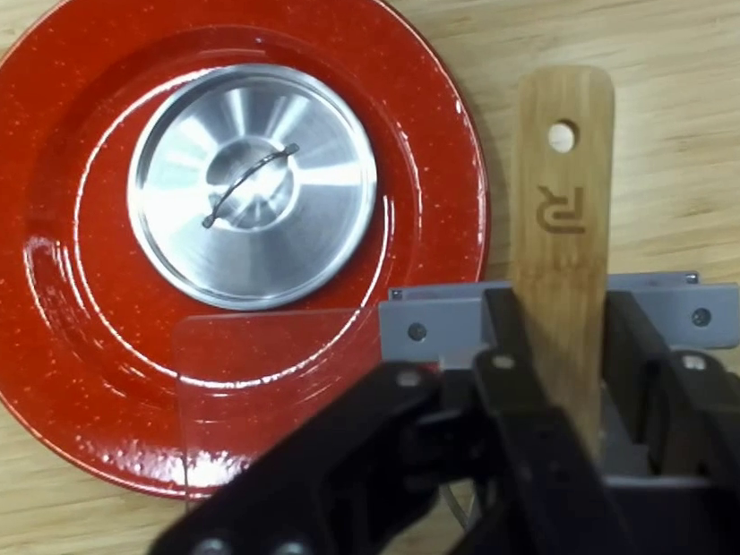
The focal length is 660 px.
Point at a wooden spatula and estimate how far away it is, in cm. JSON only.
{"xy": [559, 179], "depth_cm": 15.8}
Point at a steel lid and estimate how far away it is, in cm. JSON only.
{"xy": [253, 177], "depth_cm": 31.7}
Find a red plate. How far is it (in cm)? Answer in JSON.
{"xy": [70, 311], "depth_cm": 31.5}
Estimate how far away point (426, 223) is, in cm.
30.9
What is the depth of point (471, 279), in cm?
30.0
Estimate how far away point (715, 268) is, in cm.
31.0
